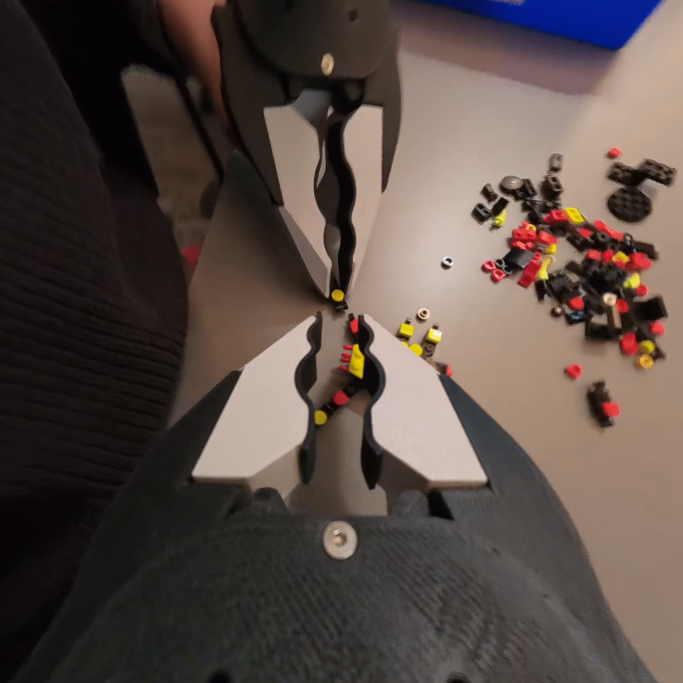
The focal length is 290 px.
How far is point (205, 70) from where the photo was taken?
0.494 ft

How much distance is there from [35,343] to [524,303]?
269mm

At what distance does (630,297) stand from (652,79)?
256mm

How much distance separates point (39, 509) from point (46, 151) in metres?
0.150

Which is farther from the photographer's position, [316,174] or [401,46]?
[401,46]

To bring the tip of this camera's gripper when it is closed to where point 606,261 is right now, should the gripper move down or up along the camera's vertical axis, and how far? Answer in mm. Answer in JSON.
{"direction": "up", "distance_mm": 43}

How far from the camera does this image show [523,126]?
257mm

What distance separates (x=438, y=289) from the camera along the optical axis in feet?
0.671

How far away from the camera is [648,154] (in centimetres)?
24.9

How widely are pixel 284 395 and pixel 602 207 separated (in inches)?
11.63

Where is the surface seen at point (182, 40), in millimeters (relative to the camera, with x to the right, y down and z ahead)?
(-86, -162, 155)

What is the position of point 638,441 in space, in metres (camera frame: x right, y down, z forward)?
(0.181, 0.061, 0.175)

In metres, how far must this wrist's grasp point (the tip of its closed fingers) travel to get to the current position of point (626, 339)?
0.194

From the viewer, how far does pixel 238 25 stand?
115 mm

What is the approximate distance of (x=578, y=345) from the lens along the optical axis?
0.193 metres

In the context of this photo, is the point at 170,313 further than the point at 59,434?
Yes

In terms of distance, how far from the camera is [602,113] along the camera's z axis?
0.863 ft

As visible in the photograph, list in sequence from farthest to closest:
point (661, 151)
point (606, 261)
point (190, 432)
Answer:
point (661, 151) > point (606, 261) > point (190, 432)

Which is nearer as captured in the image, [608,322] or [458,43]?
[608,322]

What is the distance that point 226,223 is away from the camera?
0.218m

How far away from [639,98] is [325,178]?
326 millimetres

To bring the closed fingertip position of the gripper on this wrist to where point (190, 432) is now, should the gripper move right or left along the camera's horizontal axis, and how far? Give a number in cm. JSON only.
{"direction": "left", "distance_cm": 3.9}

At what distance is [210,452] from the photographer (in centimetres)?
6.9

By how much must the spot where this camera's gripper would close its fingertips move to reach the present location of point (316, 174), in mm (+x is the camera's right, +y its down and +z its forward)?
(-14, -77, 3)

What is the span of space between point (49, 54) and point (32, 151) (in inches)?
1.75

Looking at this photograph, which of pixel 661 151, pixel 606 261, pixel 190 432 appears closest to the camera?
pixel 190 432

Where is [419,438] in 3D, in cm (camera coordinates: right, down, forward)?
(2.0, 2.5, 7.2)
